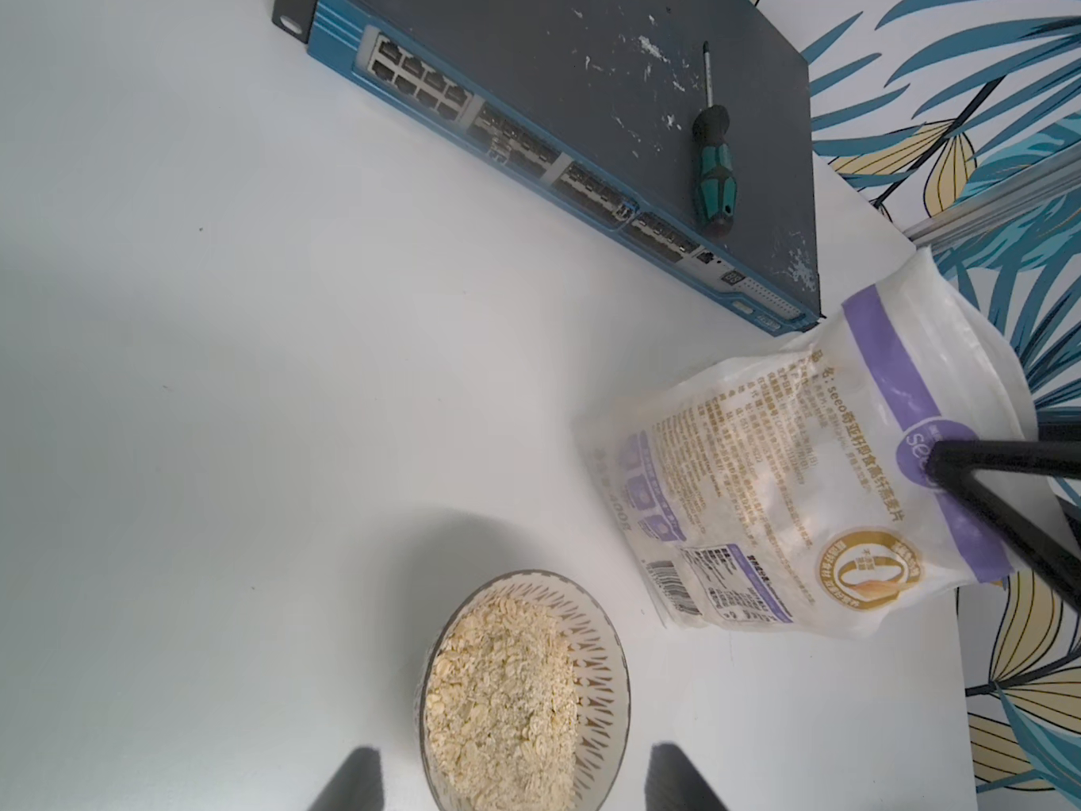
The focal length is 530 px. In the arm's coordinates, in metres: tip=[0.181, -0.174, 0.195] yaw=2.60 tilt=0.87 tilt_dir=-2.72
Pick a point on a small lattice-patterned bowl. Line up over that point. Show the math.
Small lattice-patterned bowl: pixel (596, 653)
Where the gripper would land: (288, 659)
Error right in the image ~ 0.142 m
Error up in the image ~ -0.002 m
Image right, in the arm's axes = (cos(yaw), sin(yaw)) = (cos(2.60), sin(2.60)) = (-0.857, 0.516)
Image up, in the arm's axes = (-sin(yaw), cos(yaw)) = (-0.516, -0.857)
Move = error right * image right + error up * image up = 0.142 * (-0.857, 0.516) + (-0.002) * (-0.516, -0.857) = (-0.121, 0.075) m
New position = tip + move = (0.181, -0.174) + (-0.121, 0.075) = (0.060, -0.099) m
Distance to move = sqrt((-0.121)**2 + 0.075**2) = 0.142 m
Lined up before moving (within 0.02 m)? 0.142 >= 0.02, so no
